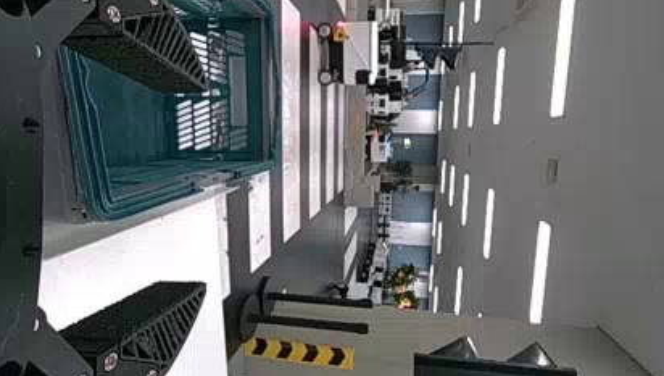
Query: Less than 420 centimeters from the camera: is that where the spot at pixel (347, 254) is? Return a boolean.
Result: False
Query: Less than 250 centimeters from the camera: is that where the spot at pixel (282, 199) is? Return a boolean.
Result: False
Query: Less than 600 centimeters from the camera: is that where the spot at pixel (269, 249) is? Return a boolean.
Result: True
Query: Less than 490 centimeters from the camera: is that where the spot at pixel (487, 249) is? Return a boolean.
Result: False
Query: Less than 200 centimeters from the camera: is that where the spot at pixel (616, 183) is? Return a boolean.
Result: False
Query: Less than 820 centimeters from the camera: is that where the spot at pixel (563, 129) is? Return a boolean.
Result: True
